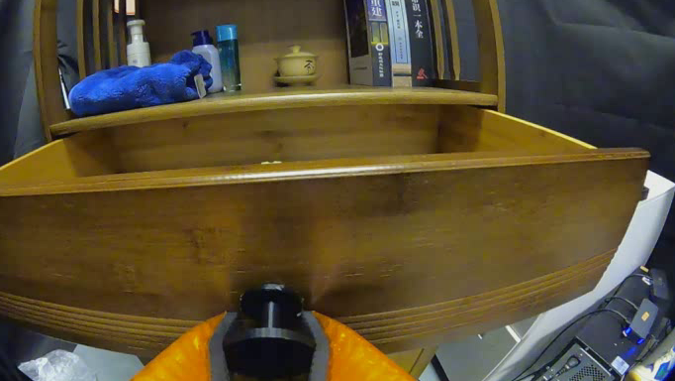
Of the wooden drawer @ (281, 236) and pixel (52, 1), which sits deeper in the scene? Pixel (52, 1)
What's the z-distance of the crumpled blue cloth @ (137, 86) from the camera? Roughly 31.1 centimeters
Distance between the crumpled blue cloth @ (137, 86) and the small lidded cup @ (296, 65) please Roughly 31.6 centimeters
